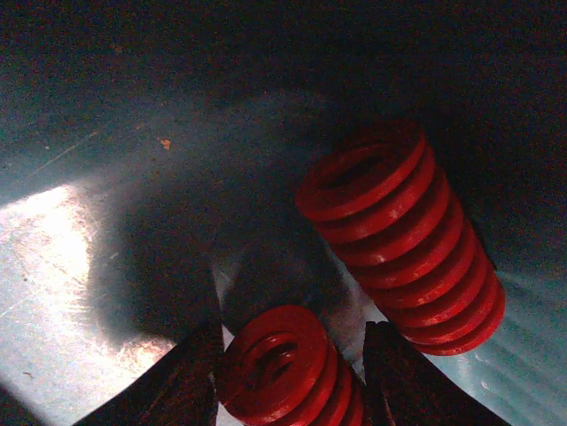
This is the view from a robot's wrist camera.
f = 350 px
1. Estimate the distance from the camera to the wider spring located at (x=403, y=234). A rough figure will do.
7 centimeters
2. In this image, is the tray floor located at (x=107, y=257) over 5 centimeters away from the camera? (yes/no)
yes
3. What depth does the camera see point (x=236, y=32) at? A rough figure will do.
7 centimeters
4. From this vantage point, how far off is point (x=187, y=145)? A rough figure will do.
8 centimeters
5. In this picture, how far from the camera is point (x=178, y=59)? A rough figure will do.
7 centimeters
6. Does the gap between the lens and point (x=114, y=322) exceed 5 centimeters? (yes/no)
yes
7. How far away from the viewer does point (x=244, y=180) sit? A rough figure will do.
8 centimeters
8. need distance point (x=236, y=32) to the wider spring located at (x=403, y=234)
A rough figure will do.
5 centimeters
